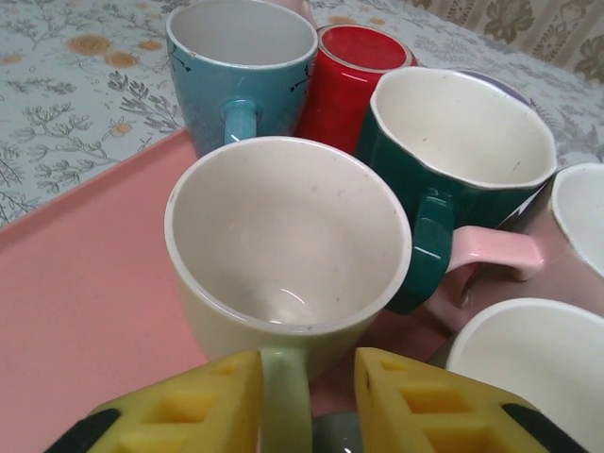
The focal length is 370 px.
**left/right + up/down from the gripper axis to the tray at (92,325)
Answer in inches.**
4.3 in to the left, then 2.1 in down.

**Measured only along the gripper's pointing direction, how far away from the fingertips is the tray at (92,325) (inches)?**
3.2 in.

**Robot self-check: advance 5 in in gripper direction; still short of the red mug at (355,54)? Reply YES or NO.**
YES.

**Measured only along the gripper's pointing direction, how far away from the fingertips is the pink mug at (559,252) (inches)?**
1.6 in.

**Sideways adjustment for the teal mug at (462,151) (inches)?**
3.2 in to the right.

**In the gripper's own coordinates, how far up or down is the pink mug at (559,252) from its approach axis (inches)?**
0.4 in up.

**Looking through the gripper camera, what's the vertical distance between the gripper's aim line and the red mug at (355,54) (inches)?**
2.8 in up.

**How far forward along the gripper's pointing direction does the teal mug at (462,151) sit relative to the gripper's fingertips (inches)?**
4.5 in.

